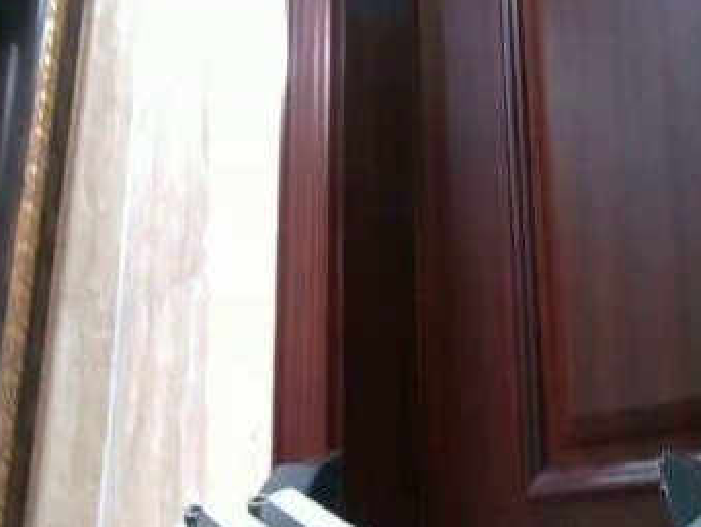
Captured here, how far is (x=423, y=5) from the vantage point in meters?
0.72

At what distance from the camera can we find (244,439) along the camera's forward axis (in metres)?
0.68

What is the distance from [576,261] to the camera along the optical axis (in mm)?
523

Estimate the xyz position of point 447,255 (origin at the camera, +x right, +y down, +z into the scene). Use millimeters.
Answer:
(94, -6, 630)

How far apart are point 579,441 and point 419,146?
291mm

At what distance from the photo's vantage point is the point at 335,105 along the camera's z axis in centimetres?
63.9

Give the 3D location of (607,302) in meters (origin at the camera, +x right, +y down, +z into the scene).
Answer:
(0.200, 0.023, 0.496)

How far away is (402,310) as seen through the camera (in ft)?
2.11

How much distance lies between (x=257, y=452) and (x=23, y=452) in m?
0.31

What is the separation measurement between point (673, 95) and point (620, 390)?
0.579 ft

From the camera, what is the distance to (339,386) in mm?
586

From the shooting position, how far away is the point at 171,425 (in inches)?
31.08

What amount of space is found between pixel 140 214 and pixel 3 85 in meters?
0.99

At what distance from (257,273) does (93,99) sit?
1.274 ft

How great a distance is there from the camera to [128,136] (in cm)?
99.2

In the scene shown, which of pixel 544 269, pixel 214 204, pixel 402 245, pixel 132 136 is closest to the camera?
pixel 544 269

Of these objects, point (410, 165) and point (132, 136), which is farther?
point (132, 136)

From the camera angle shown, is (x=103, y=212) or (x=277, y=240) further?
(x=103, y=212)

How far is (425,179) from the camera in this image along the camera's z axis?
2.210ft

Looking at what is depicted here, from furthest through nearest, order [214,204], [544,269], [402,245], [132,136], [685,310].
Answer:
[132,136] → [214,204] → [402,245] → [544,269] → [685,310]

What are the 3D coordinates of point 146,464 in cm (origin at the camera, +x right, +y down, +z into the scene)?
(-22.6, 17.1, 81.6)

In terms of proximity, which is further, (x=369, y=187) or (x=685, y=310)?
(x=369, y=187)

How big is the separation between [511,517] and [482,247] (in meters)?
0.18
